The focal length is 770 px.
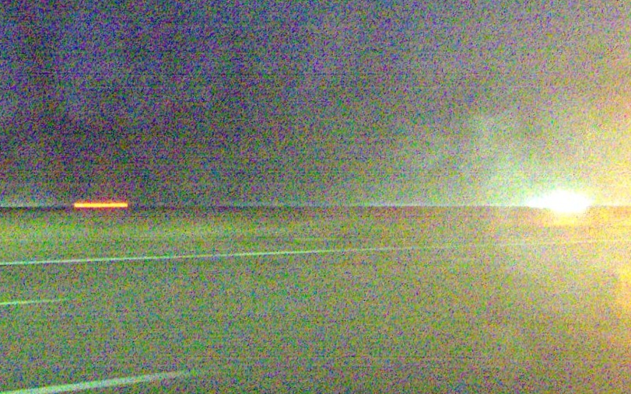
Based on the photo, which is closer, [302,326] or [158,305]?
[302,326]

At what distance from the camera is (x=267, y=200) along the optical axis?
19.5m

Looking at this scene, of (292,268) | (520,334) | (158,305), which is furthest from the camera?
(292,268)

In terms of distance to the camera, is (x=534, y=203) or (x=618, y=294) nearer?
(x=618, y=294)

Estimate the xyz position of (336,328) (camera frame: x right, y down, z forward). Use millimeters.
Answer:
(196, 1231, 7556)

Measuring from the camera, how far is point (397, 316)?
8217 millimetres

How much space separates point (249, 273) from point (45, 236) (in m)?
4.54

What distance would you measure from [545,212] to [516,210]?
125 centimetres

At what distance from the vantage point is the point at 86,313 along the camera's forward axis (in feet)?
25.7

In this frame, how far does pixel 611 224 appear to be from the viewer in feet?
73.0

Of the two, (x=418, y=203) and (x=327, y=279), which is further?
(x=418, y=203)

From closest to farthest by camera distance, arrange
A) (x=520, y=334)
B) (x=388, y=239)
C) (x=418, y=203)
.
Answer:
(x=520, y=334) < (x=388, y=239) < (x=418, y=203)

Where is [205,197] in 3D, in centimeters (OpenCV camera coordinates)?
(-269, 1, 1853)

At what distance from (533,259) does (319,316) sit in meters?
6.98

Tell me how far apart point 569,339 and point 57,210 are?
9586mm

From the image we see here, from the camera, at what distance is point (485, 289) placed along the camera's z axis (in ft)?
33.6

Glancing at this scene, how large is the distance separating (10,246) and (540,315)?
8962 millimetres

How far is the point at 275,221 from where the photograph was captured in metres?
16.3

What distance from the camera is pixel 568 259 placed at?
1377cm

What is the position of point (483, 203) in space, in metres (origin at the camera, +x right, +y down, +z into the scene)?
(4.24, 0.15, 19.76)

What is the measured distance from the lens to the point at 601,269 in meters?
12.7

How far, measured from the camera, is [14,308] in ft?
26.3

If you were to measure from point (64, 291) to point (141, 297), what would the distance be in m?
1.03
